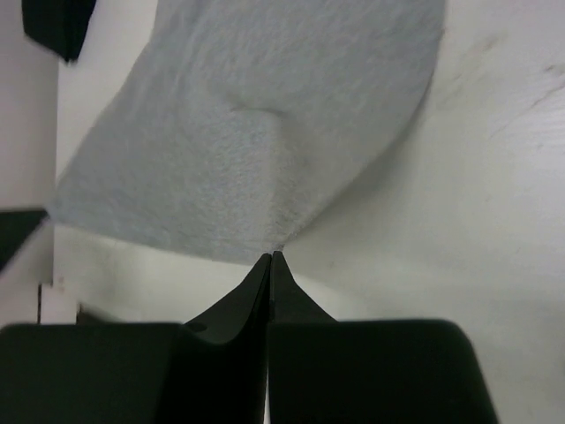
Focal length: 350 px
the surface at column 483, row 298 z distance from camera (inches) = 8.0
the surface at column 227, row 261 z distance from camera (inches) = 13.5
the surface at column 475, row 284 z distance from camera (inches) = 8.1
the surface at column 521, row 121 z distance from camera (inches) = 7.5
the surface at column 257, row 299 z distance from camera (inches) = 3.7
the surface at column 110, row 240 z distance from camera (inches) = 20.3
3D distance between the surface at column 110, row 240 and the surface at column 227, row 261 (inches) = 10.5
